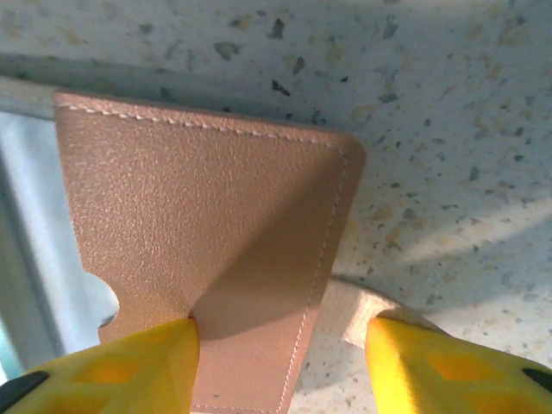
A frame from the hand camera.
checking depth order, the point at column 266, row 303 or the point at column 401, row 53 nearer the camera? The point at column 401, row 53
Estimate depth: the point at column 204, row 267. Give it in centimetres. Around 7.8 cm
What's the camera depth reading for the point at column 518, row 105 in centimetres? Around 6.4 cm
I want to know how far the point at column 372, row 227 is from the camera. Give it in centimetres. Around 8.1 cm
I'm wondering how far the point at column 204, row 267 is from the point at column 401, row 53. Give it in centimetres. Around 6.0 cm
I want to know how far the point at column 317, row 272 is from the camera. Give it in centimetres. Around 7.8 cm
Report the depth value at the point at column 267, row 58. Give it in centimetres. Around 6.2 cm
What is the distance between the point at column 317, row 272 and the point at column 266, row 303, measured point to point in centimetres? Around 1.6 cm
